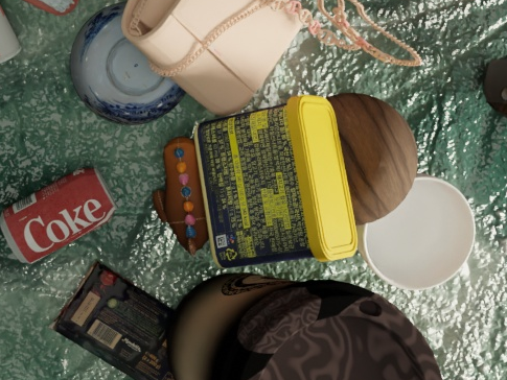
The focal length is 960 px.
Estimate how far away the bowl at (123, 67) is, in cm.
84.7
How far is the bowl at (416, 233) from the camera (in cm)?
87.8
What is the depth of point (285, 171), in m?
0.780
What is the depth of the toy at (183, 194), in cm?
83.3
